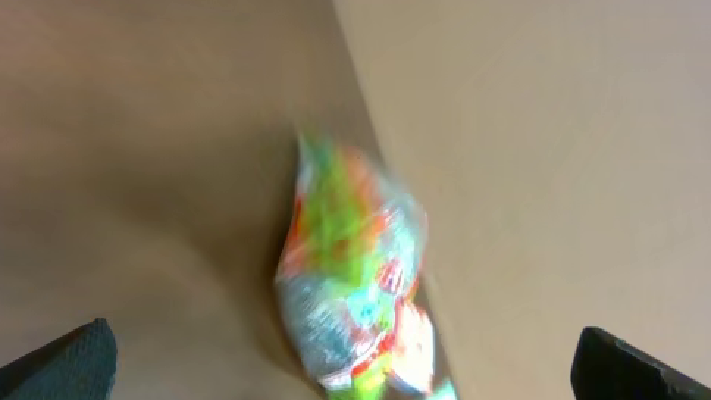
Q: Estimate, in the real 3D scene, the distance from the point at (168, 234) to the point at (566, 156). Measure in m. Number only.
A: 0.357
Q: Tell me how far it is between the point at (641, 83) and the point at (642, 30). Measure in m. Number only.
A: 0.042
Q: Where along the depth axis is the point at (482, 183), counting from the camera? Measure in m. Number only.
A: 0.456
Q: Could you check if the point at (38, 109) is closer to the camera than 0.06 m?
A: No
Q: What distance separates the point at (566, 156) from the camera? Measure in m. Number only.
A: 0.426
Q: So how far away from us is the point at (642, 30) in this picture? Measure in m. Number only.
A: 0.378
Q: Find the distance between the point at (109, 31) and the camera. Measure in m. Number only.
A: 0.183
